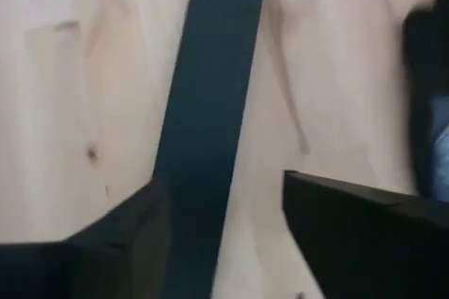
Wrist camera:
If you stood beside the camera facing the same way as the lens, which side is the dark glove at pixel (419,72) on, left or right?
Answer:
right
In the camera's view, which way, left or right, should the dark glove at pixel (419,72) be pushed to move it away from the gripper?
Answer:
right
